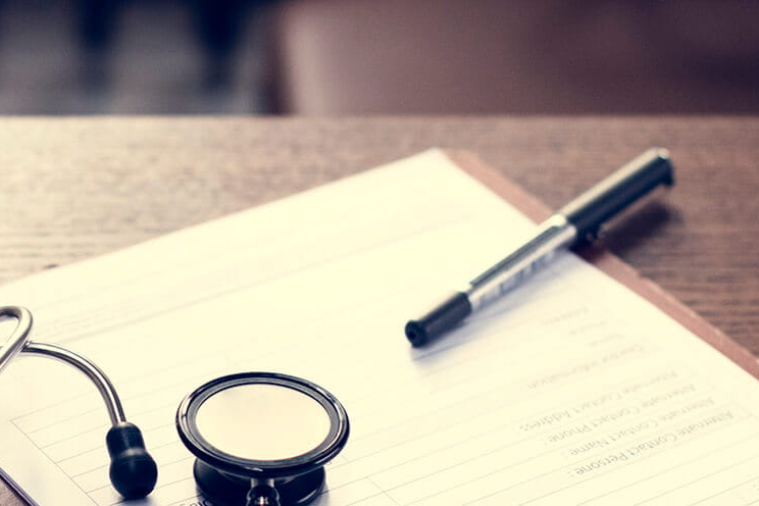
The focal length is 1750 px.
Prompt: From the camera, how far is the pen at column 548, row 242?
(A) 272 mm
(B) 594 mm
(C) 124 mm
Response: (B)

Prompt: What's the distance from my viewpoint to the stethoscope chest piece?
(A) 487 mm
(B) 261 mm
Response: (A)

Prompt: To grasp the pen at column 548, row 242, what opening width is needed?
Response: 10 mm

